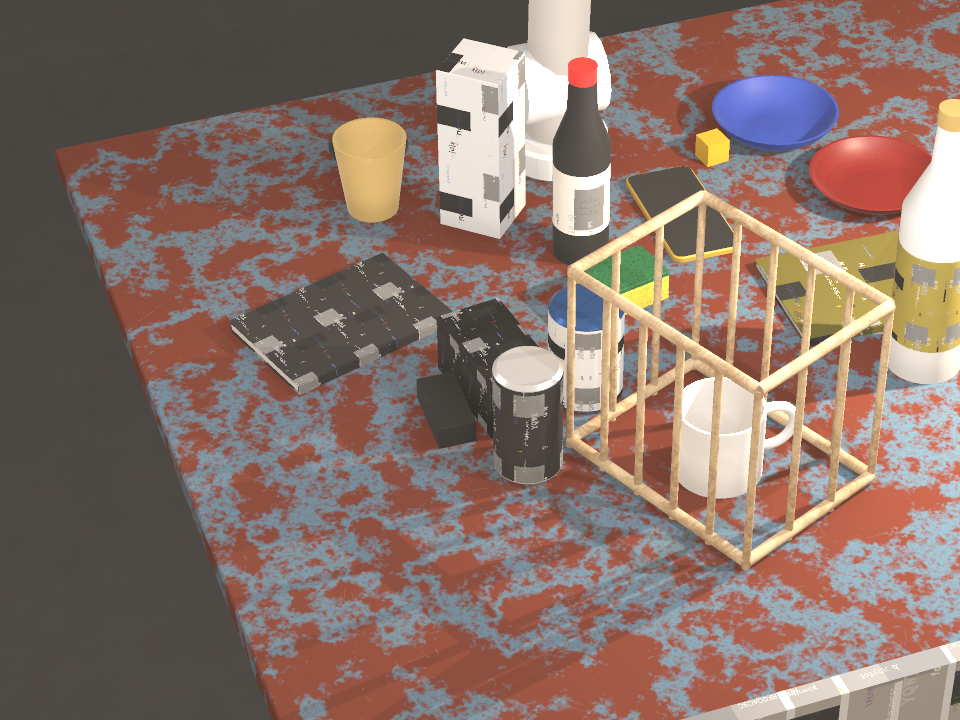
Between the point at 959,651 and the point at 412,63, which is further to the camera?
the point at 412,63

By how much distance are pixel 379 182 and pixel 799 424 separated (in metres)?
0.64

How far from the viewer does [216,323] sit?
2501 millimetres

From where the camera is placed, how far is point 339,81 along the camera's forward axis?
414.9 centimetres

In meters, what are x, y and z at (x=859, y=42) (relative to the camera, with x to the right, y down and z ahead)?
(0.453, -0.379, 2.900)

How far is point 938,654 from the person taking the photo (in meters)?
1.95

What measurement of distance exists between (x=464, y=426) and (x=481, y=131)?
1.171ft

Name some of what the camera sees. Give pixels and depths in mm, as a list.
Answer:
- box (481, 137): 2532 mm
- bottle (580, 169): 2487 mm

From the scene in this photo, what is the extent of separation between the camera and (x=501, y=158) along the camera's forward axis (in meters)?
2.55

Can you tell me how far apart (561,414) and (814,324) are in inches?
13.39

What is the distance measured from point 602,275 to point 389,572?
0.45 m

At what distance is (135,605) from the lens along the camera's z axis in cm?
318.2

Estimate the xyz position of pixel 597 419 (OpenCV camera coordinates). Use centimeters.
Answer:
(11.4, 5.8, 235.5)

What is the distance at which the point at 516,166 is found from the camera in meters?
2.60

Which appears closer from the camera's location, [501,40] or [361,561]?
[361,561]

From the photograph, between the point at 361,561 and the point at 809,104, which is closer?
the point at 361,561

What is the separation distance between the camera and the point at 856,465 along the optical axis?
2299 mm

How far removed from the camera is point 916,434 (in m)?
2.35
